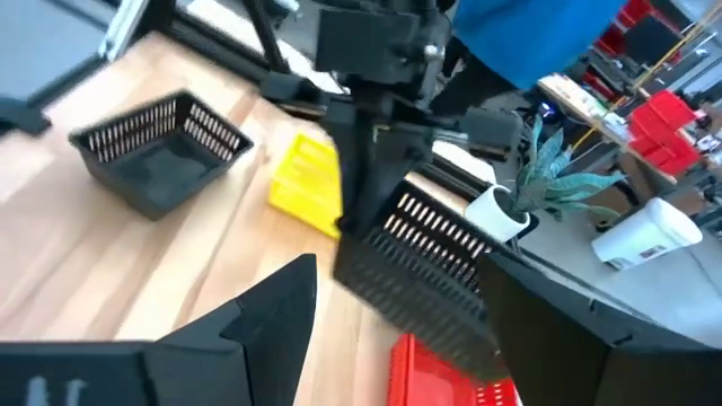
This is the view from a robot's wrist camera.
Distance of the point at column 217, row 99 from the lens?
A. 54.7 centimetres B. 85.2 centimetres C. 132.8 centimetres D. 207.1 centimetres
A
Which is more close to camera, the point at column 261, row 234 or the point at column 700, row 108?
A. the point at column 261, row 234 B. the point at column 700, row 108
A
Now determine: the point at column 166, row 240 or the point at column 663, row 36, which is farther from the camera?
A. the point at column 663, row 36 B. the point at column 166, row 240
A
How far away does the point at column 625, row 118 sit from the point where this was shot?
A. 546.5 centimetres B. 256.6 centimetres
B
Can you tell how far the point at column 115, row 282 is from the camera?
A. 33.3 centimetres B. 66.2 centimetres
A
Distance from the point at column 261, row 234 to the point at column 217, row 99?
A. 39.9 centimetres B. 23.8 centimetres
B
Let me check the distance from the point at column 115, row 282 to the point at column 700, row 108.
A. 267.0 centimetres B. 850.2 centimetres C. 392.8 centimetres D. 577.9 centimetres
C
